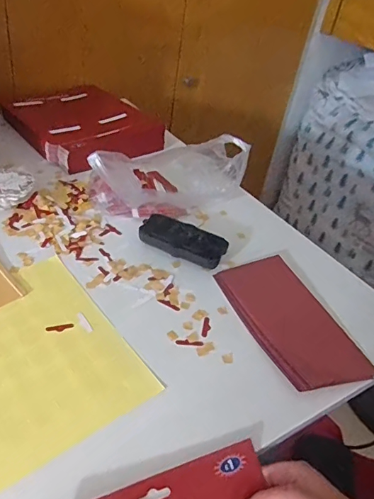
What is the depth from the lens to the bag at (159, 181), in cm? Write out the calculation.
Edges: (90, 190), (246, 170)
Actual span across the view ≈ 22.7 cm
Span in pixels = √((246 - 90)² + (190 - 170)²) = 157 px
Focal length ≈ 440 px
Distance from the camera = focal length × actual span / span in pixels = 440 × 22.7 / 157 = 63.6 cm
